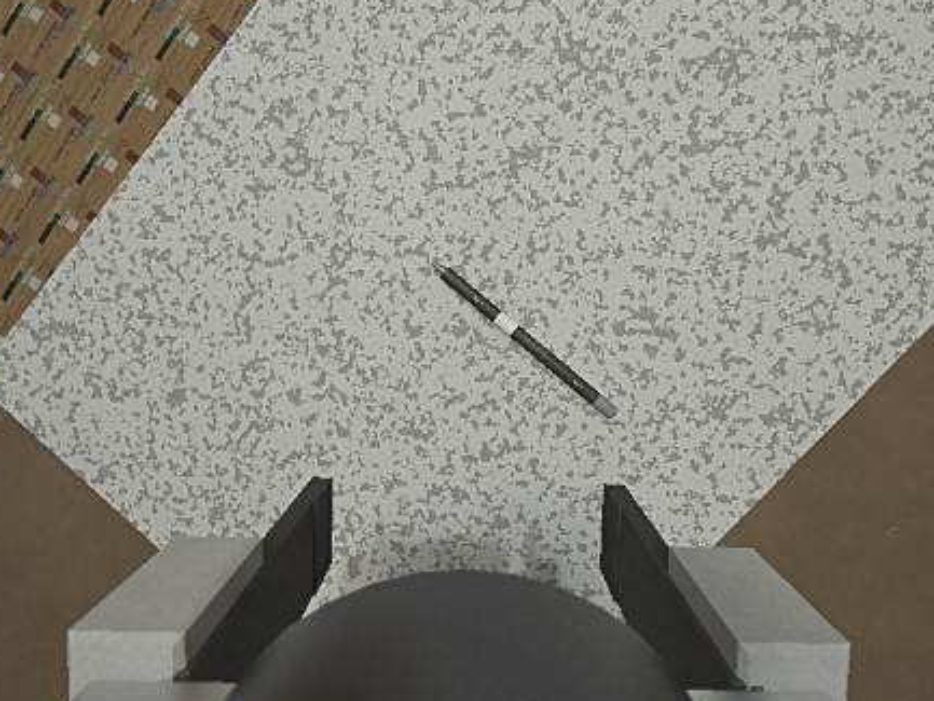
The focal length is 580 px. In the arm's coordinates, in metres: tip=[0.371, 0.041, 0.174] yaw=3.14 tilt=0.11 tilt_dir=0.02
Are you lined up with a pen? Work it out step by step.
Pen: at (525, 339)
Where the gripper would land: (505, 394)
Error right in the picture ~ 0.009 m
Error up in the picture ~ 0.030 m
Picture right, in the arm's axes = (cos(yaw), sin(yaw)) = (cos(3.14), sin(3.14)) = (-1.000, 0.002)
Picture up, in the arm's axes = (-sin(yaw), cos(yaw)) = (-0.002, -1.000)
Move = error right * picture right + error up * picture up = 0.009 * (-1.000, 0.002) + 0.030 * (-0.002, -1.000) = (-0.009, -0.030) m
New position = tip + move = (0.371, 0.041) + (-0.009, -0.030) = (0.362, 0.011) m
Length of the move = sqrt((-0.009)**2 + (-0.030)**2) = 0.031 m
Lined up (within 0.02 m)? 0.031 >= 0.02, so no
